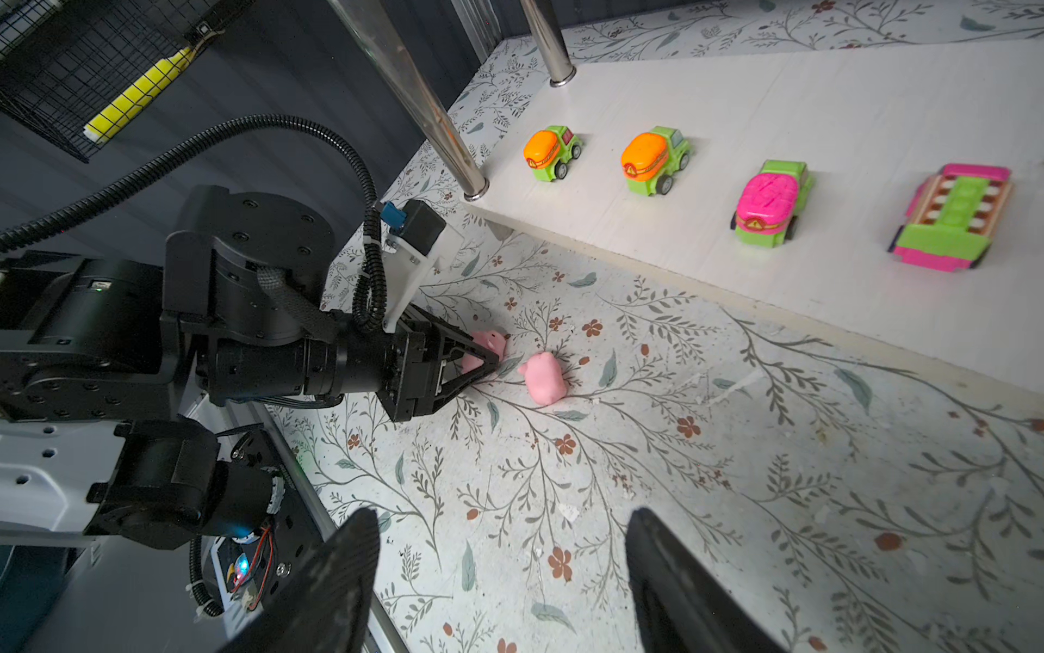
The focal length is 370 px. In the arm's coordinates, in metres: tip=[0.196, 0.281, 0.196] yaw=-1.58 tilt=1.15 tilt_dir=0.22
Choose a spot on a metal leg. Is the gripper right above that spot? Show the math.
Metal leg: pixel (404, 75)
Spot straight below the gripper: (632, 568)
Offset right in the image ≈ -0.079 m
Offset up in the image ≈ 0.301 m
Image right, in the arm's axes = (cos(yaw), sin(yaw)) = (cos(-1.58), sin(-1.58)) = (-0.009, -1.000)
Image up, in the arm's axes = (-sin(yaw), cos(yaw)) = (1.000, -0.009)
Move = offset right · image right + offset up · image up = -0.079 · (-0.009, -1.000) + 0.301 · (1.000, -0.009) = (0.302, 0.076) m
New position = tip + move = (0.196, 0.281) + (0.302, 0.076) = (0.498, 0.357) m
Length of the move = √(0.302² + 0.076²) = 0.311 m
Lined up (within 0.02 m)? 0.311 ≥ 0.02, so no
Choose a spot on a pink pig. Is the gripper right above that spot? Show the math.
Pink pig: pixel (541, 370)
Spot straight below the gripper: (632, 568)
Offset right in the image ≈ -0.041 m
Offset up in the image ≈ 0.126 m
Image right, in the arm's axes = (cos(yaw), sin(yaw)) = (cos(-1.58), sin(-1.58)) = (-0.009, -1.000)
Image up, in the arm's axes = (-sin(yaw), cos(yaw)) = (1.000, -0.009)
Move = offset right · image right + offset up · image up = -0.041 · (-0.009, -1.000) + 0.126 · (1.000, -0.009) = (0.126, 0.040) m
New position = tip + move = (0.196, 0.281) + (0.126, 0.040) = (0.322, 0.321) m
Length of the move = √(0.126² + 0.040²) = 0.132 m
Lined up (within 0.02 m)? 0.132 ≥ 0.02, so no
